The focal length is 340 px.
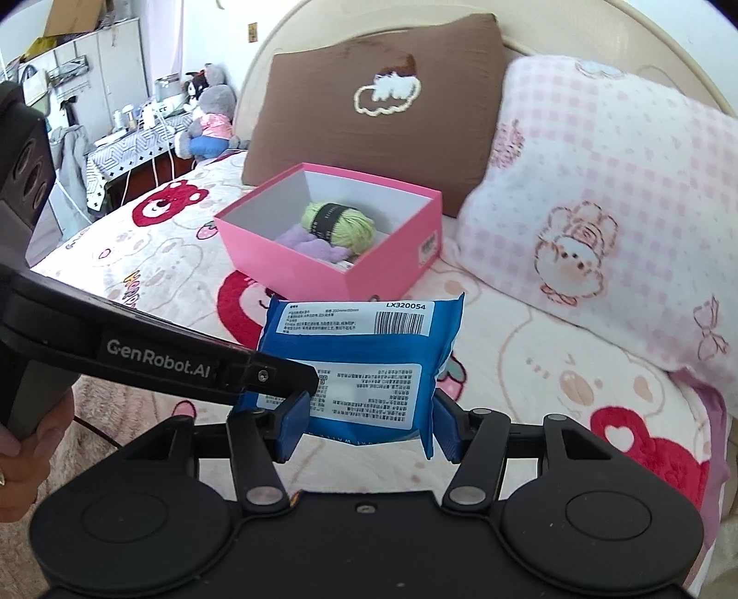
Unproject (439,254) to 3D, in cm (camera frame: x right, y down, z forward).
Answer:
(11.2, -9.9, 50.9)

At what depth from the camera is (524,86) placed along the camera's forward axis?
37.5 cm

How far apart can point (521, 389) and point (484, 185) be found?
11.84 inches

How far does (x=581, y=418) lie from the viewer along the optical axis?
30.4 cm

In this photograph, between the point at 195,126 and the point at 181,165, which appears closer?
the point at 195,126

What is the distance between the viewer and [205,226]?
689 mm

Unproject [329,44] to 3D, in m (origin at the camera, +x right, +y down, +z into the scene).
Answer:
(-0.092, -0.683, 0.649)

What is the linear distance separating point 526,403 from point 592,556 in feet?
1.07

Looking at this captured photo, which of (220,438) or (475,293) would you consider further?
(475,293)

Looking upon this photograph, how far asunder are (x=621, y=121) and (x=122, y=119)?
228.2cm

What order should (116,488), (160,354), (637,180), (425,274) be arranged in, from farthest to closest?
(425,274), (637,180), (160,354), (116,488)

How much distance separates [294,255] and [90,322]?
1.077ft

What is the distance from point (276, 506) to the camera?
5.4cm

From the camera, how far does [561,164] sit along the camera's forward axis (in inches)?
14.35

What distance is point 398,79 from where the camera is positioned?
19.06 inches

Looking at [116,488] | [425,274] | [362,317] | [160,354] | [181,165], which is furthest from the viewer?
[181,165]

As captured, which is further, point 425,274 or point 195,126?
point 195,126

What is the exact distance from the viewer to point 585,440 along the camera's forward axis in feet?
0.23

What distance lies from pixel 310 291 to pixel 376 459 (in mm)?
219

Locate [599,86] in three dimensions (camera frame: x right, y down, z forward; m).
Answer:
(0.317, -0.317, 0.302)

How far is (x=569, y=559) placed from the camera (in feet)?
0.12

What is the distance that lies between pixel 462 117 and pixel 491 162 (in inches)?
3.35

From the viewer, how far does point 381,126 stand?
537 millimetres
